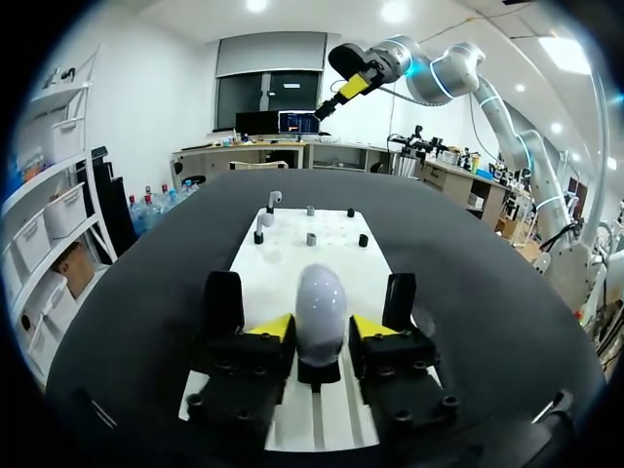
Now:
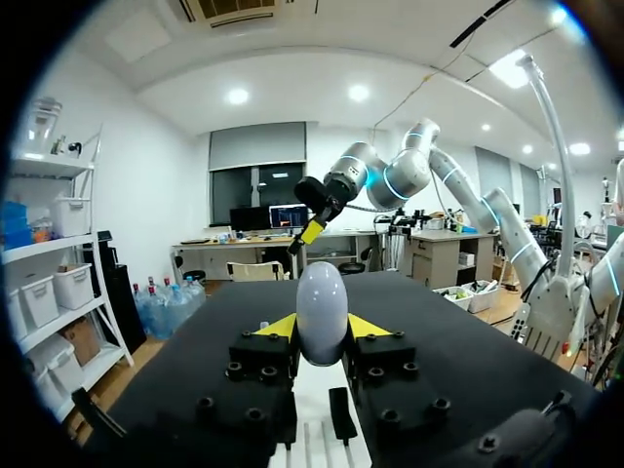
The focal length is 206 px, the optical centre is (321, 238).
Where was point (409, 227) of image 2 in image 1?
[424, 152]
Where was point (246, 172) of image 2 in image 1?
[256, 79]
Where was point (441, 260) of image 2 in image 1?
[451, 193]
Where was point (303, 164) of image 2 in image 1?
[320, 73]
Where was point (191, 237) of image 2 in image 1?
[193, 143]
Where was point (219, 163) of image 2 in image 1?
[228, 69]
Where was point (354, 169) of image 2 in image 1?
[399, 51]
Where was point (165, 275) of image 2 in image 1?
[163, 182]
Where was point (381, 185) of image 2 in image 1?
[426, 77]
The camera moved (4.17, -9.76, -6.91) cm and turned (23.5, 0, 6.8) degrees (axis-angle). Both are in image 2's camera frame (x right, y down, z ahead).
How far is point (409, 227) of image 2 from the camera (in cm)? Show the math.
In image 1: (424, 152)
Lens distortion: too large to triangulate
Depth by eye ~ 207.2 cm
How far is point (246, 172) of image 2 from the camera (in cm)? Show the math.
In image 1: (256, 79)
Lens distortion: too large to triangulate
Depth by eye ~ 286.7 cm
